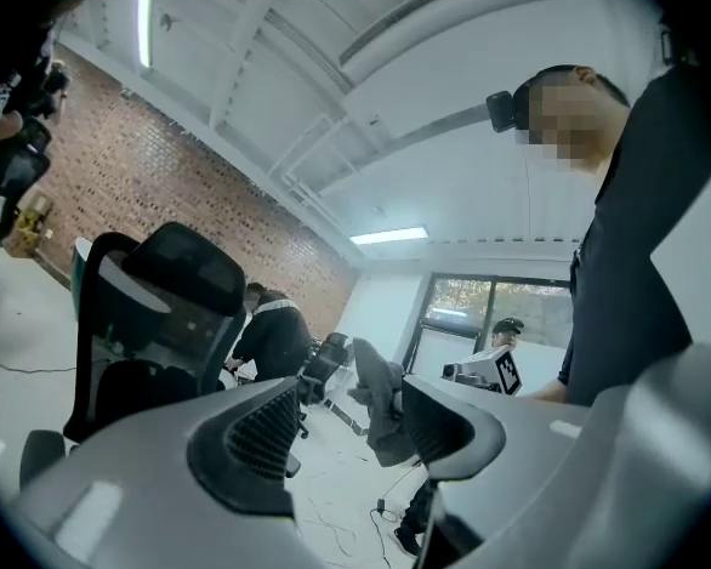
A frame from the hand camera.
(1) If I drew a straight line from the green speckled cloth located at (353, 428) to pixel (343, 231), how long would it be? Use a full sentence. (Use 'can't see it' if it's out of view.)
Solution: can't see it
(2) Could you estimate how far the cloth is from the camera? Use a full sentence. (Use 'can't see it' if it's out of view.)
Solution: From where the picture was taken, the cloth is about 0.16 m away.
